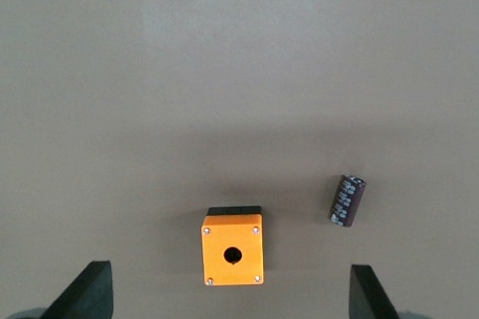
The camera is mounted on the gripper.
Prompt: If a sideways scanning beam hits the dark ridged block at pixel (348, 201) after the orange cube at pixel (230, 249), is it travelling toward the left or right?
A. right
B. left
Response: A

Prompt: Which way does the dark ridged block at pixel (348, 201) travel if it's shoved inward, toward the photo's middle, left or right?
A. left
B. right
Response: A

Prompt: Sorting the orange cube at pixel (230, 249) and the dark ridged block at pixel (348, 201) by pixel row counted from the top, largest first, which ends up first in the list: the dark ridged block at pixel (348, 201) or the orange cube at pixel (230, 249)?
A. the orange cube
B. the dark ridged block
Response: A

